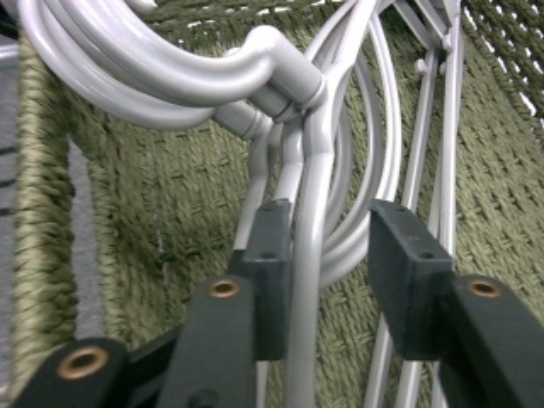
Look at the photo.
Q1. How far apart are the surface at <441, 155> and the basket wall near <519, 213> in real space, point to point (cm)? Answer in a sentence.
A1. I'd say 5.6 centimeters.

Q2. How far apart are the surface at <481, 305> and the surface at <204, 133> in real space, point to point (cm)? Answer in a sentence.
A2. I'd say 19.7 centimeters.

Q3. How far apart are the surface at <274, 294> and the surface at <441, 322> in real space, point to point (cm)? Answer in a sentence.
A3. I'd say 3.4 centimeters.

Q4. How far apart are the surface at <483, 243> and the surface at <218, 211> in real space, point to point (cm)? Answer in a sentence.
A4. I'd say 15.1 centimeters.

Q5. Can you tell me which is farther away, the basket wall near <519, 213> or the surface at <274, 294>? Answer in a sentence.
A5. That would be the basket wall near <519, 213>.

